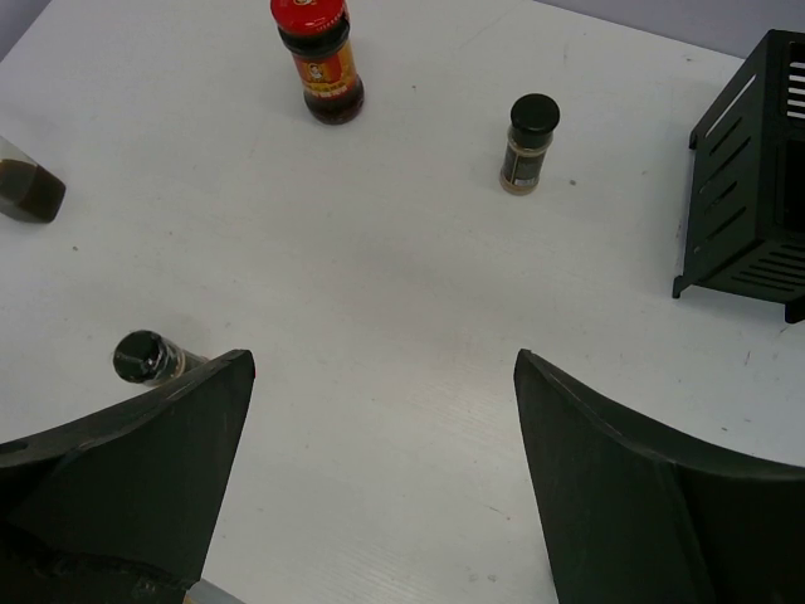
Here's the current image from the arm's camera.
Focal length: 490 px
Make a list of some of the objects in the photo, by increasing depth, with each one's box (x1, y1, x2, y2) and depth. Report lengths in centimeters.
black plastic basket: [673, 30, 805, 323], 35.1 cm
spice jar: [113, 330, 208, 386], 36.8 cm
spice jar: [499, 94, 560, 195], 40.9 cm
spice jar: [272, 0, 365, 125], 42.7 cm
dark brown bottle: [0, 159, 65, 223], 50.4 cm

